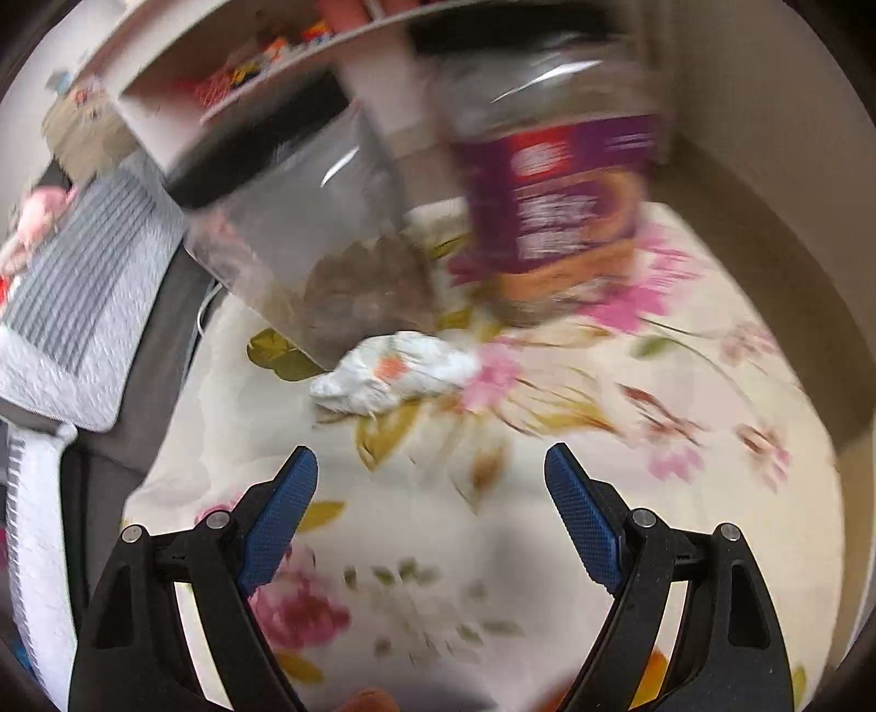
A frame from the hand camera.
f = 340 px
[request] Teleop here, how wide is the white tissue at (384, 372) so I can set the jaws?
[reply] 3.5 cm
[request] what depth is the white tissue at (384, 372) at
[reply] 16.9 cm
